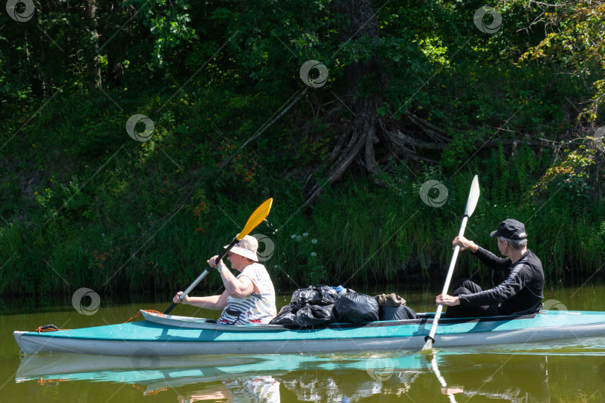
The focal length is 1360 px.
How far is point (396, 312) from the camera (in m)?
13.039
